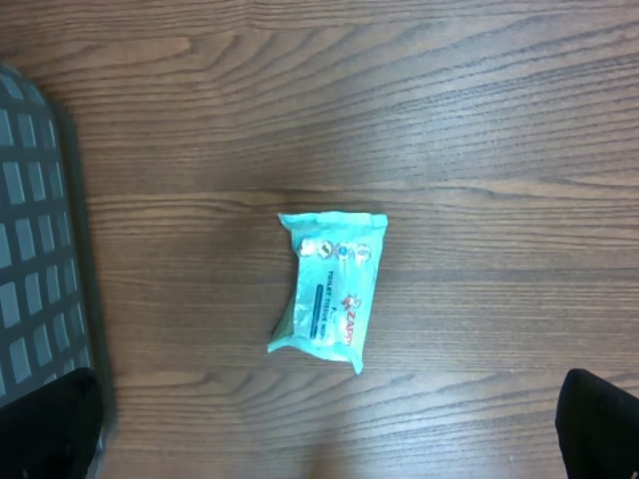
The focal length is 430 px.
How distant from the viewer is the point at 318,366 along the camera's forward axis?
1.241 ft

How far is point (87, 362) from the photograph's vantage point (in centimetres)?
34.5

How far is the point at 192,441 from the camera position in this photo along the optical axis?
403 millimetres

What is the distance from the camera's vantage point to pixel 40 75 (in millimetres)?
356

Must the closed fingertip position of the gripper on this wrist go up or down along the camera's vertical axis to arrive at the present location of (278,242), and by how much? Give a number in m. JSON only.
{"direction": "up", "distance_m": 0.031}

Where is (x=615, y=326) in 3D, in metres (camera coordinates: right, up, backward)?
(0.242, -0.071, -0.347)

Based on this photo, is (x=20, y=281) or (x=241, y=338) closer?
(x=20, y=281)

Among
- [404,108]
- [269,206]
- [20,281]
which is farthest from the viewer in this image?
[269,206]

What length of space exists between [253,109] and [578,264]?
28.7 cm

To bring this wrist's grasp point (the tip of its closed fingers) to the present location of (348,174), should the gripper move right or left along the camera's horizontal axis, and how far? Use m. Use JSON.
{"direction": "right", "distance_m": 0.023}

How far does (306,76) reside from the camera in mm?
336

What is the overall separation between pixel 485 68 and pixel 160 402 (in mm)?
397

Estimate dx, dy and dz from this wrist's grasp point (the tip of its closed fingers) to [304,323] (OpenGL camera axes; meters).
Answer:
(-0.012, -0.033, -0.247)

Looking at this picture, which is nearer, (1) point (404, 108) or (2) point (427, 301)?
(1) point (404, 108)

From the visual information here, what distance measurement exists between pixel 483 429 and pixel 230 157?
318 millimetres

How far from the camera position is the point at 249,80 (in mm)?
341

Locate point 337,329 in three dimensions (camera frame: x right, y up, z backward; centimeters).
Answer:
(1.4, -7.1, -34.2)

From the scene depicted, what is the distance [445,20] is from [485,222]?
156mm

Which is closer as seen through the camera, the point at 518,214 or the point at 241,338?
the point at 518,214

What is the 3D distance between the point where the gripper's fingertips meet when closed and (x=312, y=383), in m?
0.302

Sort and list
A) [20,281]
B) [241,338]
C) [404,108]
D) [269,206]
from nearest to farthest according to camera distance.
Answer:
[20,281] → [404,108] → [269,206] → [241,338]

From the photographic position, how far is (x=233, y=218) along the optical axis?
36.2 cm

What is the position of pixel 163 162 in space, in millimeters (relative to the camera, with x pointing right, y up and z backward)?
(-129, 63, -359)

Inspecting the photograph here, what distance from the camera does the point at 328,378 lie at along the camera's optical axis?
37.9 centimetres

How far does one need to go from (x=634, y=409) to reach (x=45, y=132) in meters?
0.361

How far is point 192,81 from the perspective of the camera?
0.345m
